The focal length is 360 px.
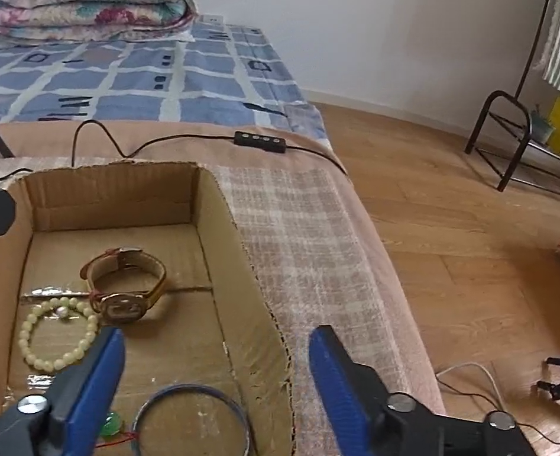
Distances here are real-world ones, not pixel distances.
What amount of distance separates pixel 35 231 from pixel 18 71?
61.2cm

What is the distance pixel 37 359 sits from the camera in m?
0.186

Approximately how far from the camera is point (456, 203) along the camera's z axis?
3.923 feet

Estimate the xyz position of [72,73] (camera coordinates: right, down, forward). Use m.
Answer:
(-0.428, -0.337, 0.635)

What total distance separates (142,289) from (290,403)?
14.9cm

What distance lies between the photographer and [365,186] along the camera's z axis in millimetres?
1120

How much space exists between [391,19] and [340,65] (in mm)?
333

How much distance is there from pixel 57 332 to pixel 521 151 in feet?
5.388

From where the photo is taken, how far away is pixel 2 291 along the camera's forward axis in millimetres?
192

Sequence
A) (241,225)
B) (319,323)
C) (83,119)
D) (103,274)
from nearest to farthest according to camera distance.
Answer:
(103,274) < (319,323) < (241,225) < (83,119)

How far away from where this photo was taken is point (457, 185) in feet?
4.290

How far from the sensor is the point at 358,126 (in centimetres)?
149.6

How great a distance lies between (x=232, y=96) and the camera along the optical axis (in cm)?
64.8

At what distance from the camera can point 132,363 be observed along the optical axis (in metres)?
0.210

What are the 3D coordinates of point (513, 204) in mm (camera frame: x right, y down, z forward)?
(1025, -107, 1345)

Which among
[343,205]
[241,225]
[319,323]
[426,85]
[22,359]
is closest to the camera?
[22,359]

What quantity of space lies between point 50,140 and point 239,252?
0.337m

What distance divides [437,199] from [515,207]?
499mm

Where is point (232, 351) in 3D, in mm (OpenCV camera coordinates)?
(-30, 82, 230)

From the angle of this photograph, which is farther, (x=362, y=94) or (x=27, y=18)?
(x=362, y=94)

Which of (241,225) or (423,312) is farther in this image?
(423,312)

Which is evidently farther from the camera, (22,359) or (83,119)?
(83,119)

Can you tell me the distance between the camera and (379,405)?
0.259 ft
